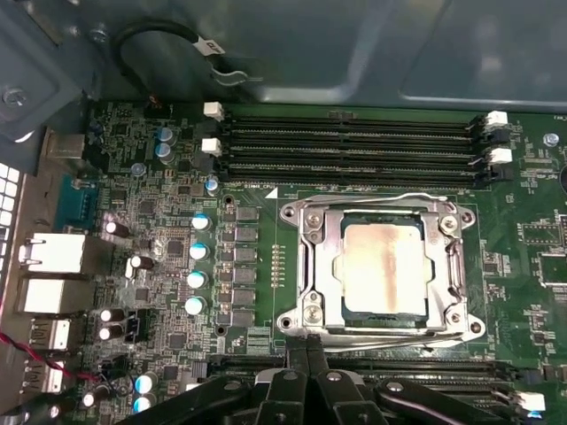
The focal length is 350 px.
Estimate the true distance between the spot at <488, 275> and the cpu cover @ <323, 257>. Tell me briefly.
Looks like 8.6 centimetres.
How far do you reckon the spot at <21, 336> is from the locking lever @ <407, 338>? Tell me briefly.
They're about 17.5 centimetres apart.
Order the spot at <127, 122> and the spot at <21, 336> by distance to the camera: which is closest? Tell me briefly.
The spot at <21, 336> is closer to the camera.
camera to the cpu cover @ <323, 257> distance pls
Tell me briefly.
Depth: 17.4 centimetres.
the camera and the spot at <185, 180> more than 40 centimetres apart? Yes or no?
No
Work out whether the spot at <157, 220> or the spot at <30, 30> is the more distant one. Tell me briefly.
That would be the spot at <157, 220>.
